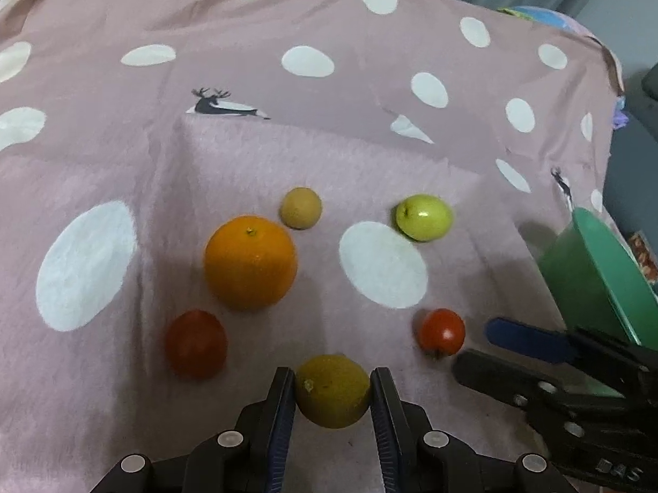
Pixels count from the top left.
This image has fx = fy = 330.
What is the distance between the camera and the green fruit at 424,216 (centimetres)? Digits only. 22.4
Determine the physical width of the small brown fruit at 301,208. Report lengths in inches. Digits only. 1.0
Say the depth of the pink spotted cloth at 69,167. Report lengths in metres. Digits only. 0.154
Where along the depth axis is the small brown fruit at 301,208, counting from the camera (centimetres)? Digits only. 19.7
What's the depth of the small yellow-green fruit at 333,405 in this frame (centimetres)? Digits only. 10.5
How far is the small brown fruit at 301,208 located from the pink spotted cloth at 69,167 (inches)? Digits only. 6.4
